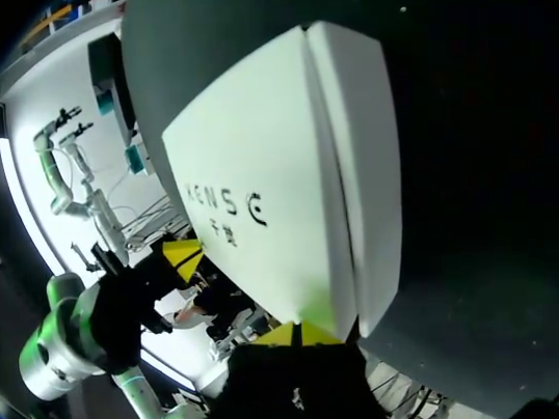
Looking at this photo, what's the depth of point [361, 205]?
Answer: about 6.5 centimeters
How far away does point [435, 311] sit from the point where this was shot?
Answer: about 9.6 centimeters
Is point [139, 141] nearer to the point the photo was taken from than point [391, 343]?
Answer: no
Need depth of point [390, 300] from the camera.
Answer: about 10.5 centimeters
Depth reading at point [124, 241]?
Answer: about 139.7 centimeters
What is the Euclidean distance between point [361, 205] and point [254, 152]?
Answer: about 4.1 centimeters
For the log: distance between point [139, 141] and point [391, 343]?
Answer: about 293.4 centimeters
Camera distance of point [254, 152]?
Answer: about 7.5 centimeters
